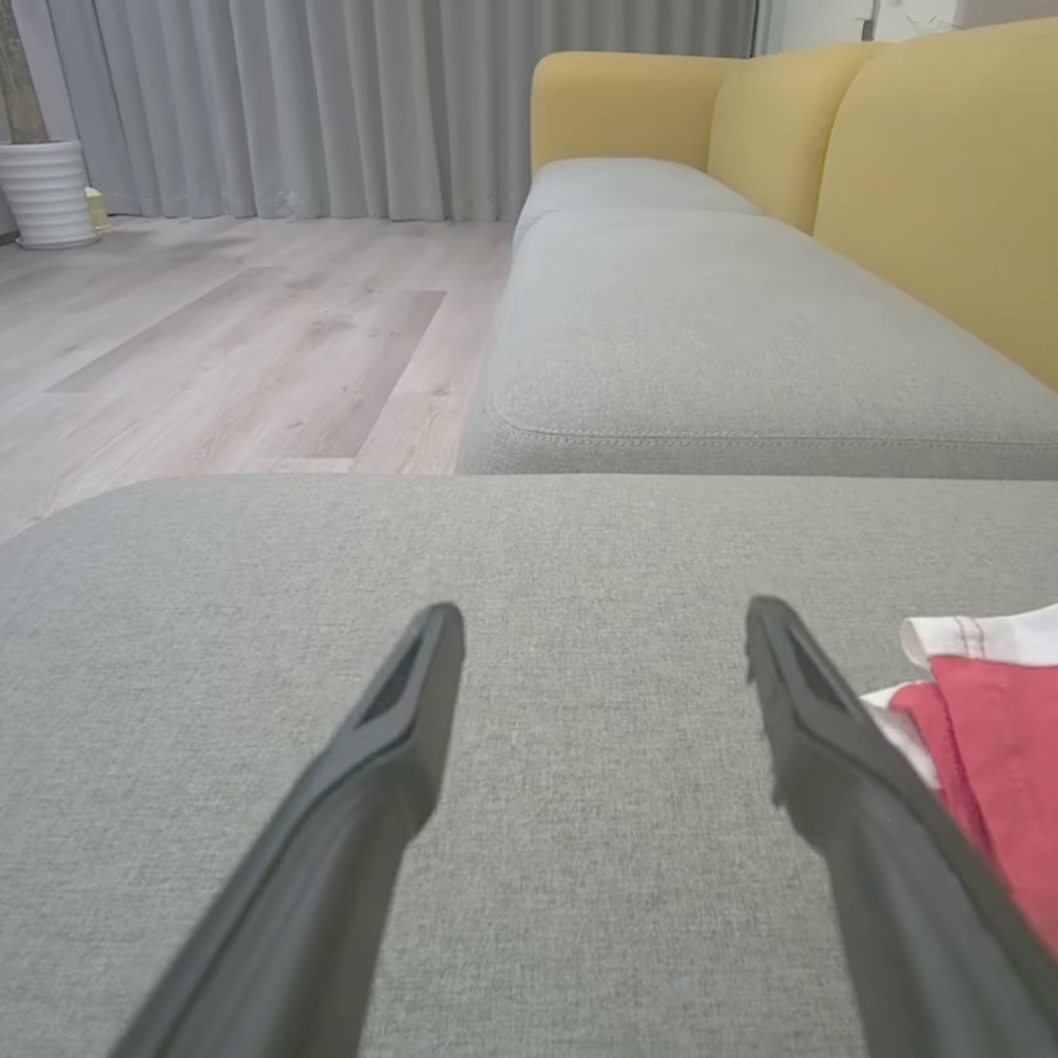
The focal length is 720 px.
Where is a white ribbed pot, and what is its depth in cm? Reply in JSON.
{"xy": [41, 166], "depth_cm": 255.3}
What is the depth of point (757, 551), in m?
0.34
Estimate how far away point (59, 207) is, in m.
2.64
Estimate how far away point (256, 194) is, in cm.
333.6
